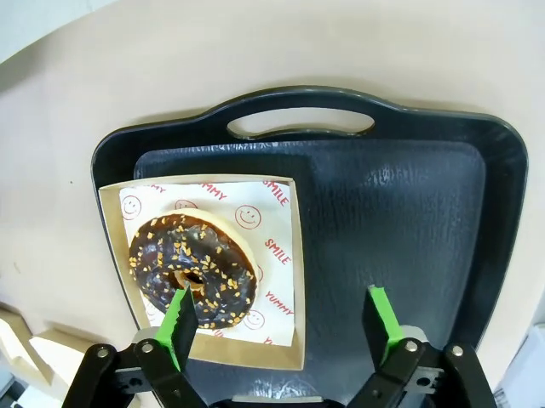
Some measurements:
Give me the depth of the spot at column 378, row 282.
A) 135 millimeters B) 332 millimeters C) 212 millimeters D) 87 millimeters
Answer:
C
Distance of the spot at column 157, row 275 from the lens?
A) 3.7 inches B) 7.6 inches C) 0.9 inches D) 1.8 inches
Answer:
B
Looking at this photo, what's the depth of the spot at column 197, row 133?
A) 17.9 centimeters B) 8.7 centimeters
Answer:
A
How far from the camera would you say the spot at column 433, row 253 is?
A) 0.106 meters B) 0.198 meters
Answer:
B
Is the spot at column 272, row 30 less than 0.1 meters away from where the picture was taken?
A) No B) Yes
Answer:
A
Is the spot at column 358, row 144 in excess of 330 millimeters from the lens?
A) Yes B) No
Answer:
B
